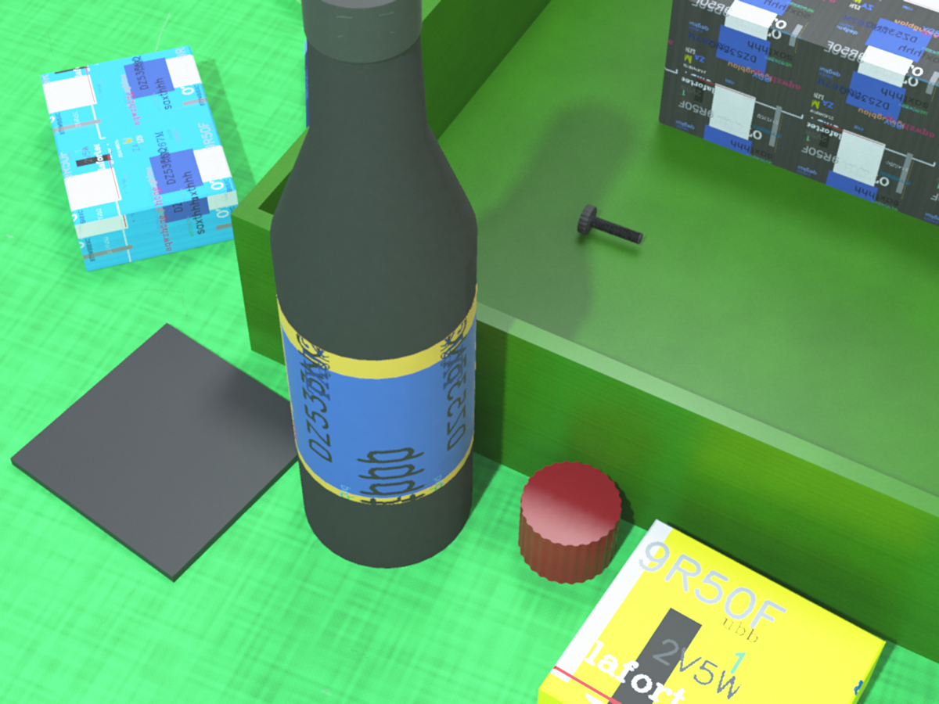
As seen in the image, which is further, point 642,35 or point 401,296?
point 642,35

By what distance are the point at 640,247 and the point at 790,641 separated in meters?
0.20

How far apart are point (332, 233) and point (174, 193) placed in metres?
0.21

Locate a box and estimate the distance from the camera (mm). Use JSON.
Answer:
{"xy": [140, 157], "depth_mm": 638}

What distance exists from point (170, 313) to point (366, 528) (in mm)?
142

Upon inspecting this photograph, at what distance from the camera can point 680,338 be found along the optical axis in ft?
2.02

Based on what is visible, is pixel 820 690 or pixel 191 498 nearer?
pixel 820 690

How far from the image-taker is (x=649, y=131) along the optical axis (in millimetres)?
686

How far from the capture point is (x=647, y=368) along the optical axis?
0.61m

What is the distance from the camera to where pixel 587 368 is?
515 mm

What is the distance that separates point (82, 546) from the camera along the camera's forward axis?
1.831 feet

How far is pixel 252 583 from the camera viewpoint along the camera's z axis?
0.55 m

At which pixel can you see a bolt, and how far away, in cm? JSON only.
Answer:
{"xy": [605, 226], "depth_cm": 64.1}

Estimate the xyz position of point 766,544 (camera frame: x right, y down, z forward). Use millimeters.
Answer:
(98, 64, 534)

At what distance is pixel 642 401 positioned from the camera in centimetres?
51.3

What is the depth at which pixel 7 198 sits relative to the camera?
662 millimetres

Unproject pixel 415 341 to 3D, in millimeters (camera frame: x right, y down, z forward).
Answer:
(-16, -3, 461)

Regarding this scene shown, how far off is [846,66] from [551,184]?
0.418 feet

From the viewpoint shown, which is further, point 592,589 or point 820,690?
point 592,589
